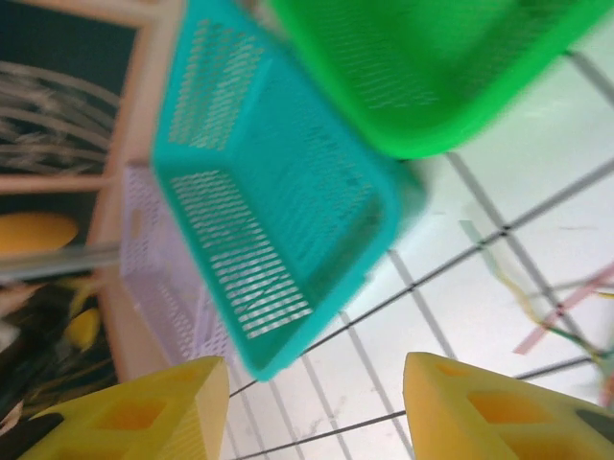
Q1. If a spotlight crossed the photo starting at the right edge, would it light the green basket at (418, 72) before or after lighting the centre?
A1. Before.

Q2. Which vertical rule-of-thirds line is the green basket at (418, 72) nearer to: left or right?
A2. Right.

